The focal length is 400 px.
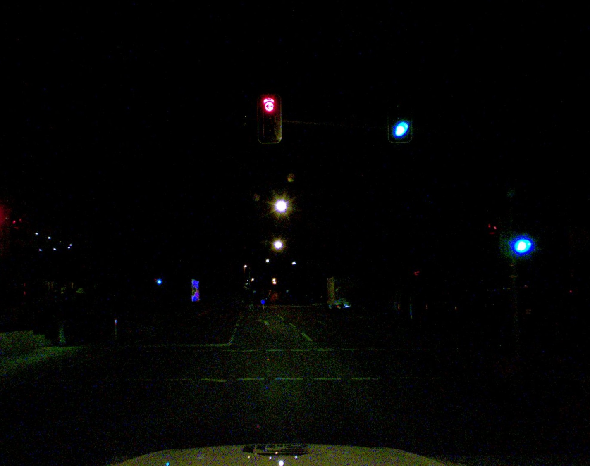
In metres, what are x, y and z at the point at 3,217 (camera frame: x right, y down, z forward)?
(-5.73, -0.31, 7.68)

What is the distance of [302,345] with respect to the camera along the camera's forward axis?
11.9 meters

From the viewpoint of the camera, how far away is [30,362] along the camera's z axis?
332 inches

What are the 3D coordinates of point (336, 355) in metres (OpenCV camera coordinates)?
(1.07, 3.06, 9.88)

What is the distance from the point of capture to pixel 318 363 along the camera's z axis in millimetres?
8748

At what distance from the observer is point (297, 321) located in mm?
23498

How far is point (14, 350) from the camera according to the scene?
958 centimetres

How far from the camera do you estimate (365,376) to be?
7.25 metres

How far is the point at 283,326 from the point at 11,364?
12635 mm

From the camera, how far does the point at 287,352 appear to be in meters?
10.5

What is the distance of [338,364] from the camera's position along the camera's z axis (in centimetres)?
860

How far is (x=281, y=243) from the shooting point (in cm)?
4929

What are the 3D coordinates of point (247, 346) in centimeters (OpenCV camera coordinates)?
(-143, 337, 1169)
